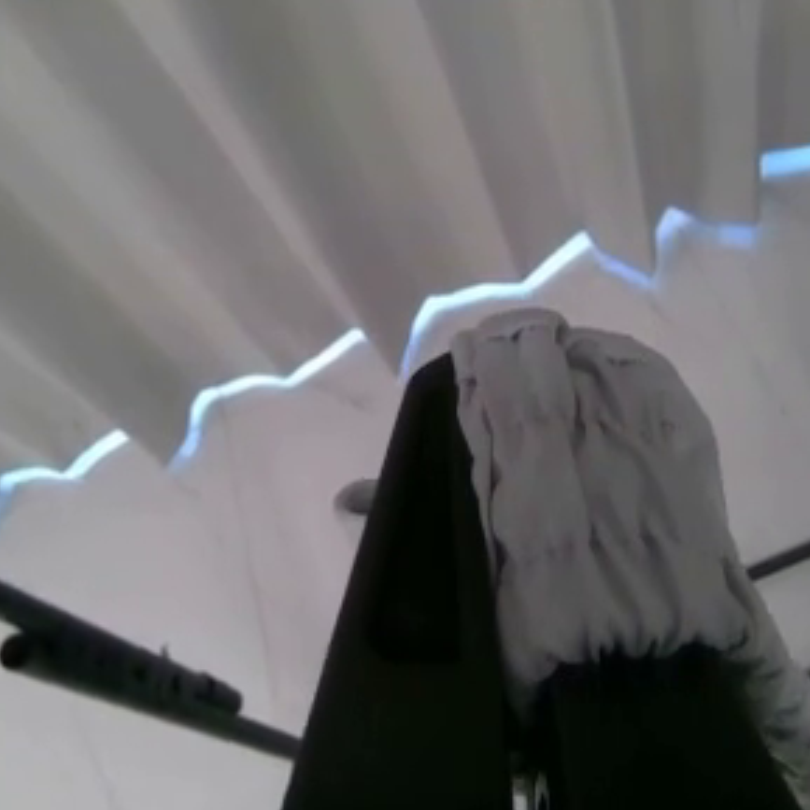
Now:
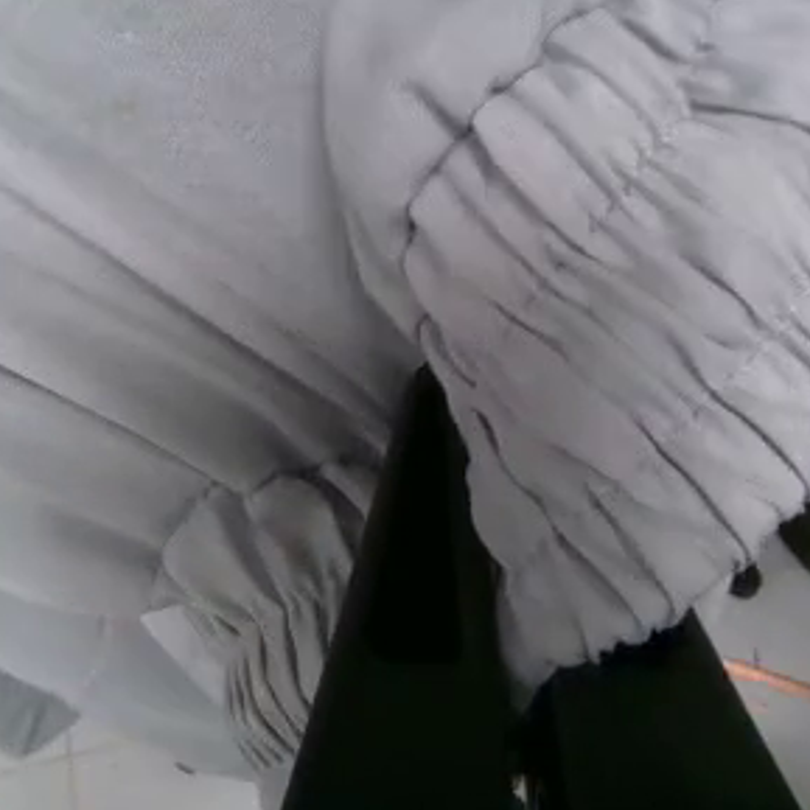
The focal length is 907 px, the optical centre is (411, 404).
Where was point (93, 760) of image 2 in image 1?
out of view
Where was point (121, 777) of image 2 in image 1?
out of view
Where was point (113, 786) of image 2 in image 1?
out of view
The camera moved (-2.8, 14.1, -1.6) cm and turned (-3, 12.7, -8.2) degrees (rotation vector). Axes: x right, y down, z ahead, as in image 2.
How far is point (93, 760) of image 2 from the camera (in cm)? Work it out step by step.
Match in image 1: out of view, so can't triangulate
Depth by eye ≈ 108.5 cm
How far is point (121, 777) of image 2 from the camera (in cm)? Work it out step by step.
Match in image 1: out of view, so can't triangulate
Depth by eye ≈ 107.7 cm
